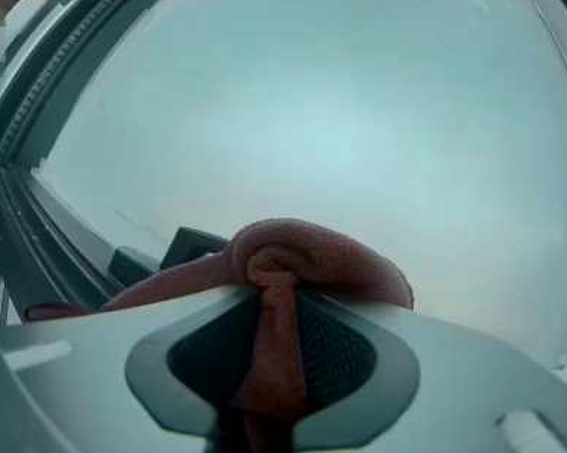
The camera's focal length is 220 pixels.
- Range to the red cloth at (315, 249) (cm)? A rough figure will do. Return JSON.
- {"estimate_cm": 10}
- Range to point (255, 277) (cm)? A rough figure will do. Return JSON.
- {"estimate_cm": 10}
- Range to point (365, 119) (cm)? A rough figure will do. Return JSON.
- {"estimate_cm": 17}
- Range to point (271, 319) (cm)? A rough figure will do. Return JSON.
- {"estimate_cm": 11}
- Range to point (414, 152) (cm)? A rough figure will do. Return JSON.
- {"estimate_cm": 16}
- Range to point (483, 180) (cm)? A rough figure will do. Return JSON.
- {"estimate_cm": 15}
